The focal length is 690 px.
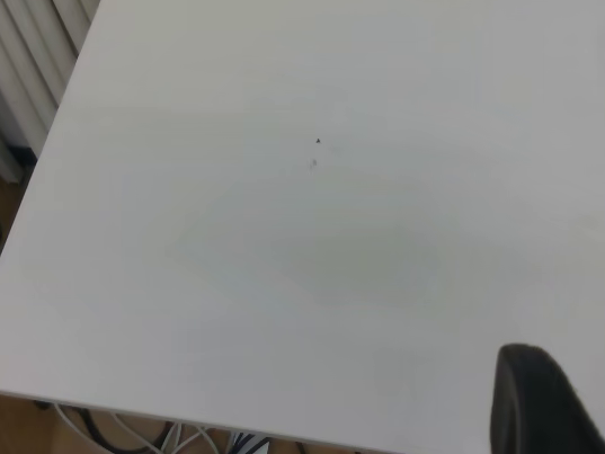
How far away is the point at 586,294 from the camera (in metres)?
0.496

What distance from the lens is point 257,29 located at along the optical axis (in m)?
0.623

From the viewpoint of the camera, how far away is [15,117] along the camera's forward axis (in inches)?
40.14

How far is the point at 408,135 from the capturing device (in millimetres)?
566

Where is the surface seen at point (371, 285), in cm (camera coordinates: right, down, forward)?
(5.1, 4.4, 50.8)

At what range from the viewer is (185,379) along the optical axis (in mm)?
485

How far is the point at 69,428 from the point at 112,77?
95.5cm

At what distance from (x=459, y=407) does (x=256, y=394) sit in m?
0.139

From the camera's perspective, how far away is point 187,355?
0.492 metres

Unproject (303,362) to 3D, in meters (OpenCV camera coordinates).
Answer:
(0.001, 0.096, 0.485)

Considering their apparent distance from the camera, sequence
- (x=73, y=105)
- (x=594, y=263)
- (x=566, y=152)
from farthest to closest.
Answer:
(x=73, y=105) → (x=566, y=152) → (x=594, y=263)

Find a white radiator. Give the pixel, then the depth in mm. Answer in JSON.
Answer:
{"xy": [11, 49], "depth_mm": 921}

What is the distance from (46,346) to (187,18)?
31.4 centimetres

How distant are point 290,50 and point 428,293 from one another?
253mm

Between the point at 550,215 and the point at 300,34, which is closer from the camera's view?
the point at 550,215

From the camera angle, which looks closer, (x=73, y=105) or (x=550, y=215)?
(x=550, y=215)

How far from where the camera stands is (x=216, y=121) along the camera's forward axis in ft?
1.909

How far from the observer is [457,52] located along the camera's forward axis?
60.0 cm
